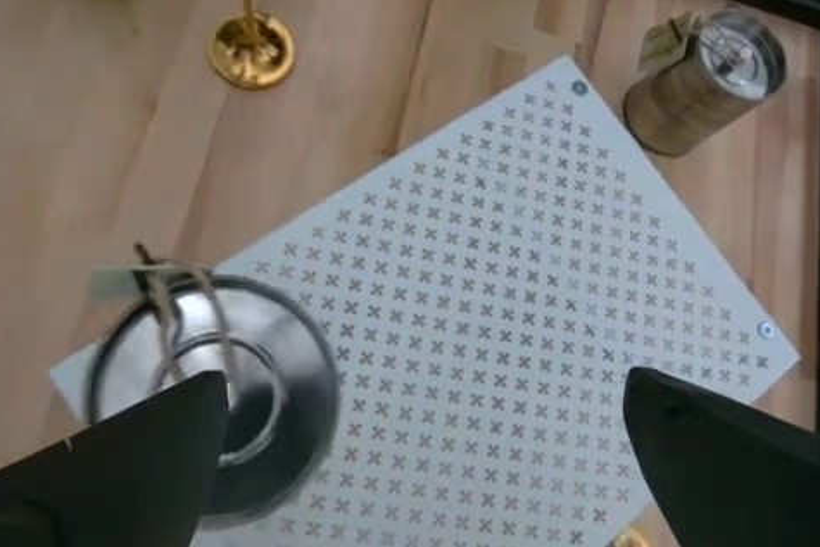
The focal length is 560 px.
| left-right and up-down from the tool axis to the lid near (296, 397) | Left 0.036 metres / down 0.036 metres |
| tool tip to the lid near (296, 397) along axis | 0.058 metres |
